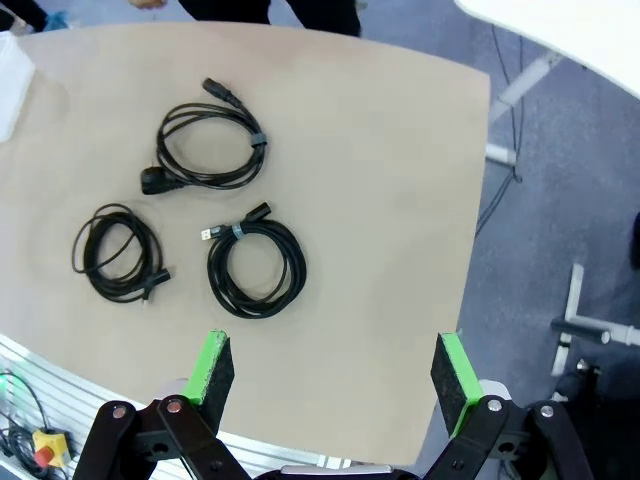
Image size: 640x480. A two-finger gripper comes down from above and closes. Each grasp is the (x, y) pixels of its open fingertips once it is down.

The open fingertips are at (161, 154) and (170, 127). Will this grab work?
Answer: No

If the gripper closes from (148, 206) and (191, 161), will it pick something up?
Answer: Yes

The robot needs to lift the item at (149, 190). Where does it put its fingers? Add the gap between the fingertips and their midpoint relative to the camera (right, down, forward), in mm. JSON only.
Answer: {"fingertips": [[195, 167], [195, 190]], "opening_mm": 32, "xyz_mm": [-171, -95, 466]}

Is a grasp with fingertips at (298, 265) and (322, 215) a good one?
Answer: No

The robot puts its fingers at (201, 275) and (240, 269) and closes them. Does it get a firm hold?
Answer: Yes

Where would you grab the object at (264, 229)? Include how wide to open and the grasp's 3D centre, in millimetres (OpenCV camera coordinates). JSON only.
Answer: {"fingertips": [[274, 256], [306, 242]], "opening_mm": 45, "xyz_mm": [-40, 0, 461]}

